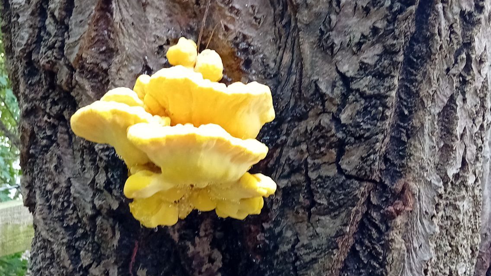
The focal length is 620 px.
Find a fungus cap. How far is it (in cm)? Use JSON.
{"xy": [196, 152], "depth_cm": 59.1}
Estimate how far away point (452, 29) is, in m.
0.72
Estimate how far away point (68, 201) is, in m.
0.76
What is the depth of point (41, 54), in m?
0.75
